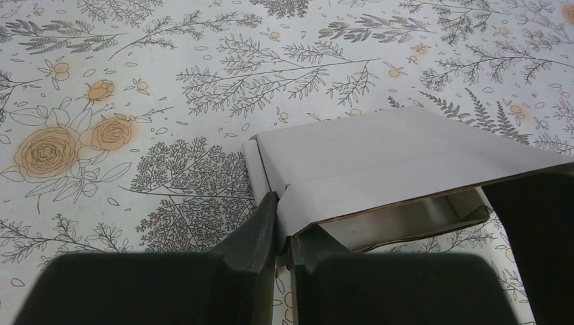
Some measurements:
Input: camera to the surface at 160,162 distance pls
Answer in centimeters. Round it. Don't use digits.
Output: twenty centimetres
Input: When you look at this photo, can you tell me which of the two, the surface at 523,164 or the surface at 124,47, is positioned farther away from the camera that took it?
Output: the surface at 124,47
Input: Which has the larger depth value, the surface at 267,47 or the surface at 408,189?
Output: the surface at 267,47
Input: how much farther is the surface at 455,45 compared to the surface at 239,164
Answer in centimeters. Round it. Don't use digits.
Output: seven centimetres
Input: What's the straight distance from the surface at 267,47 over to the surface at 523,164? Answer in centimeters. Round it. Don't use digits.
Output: twenty centimetres
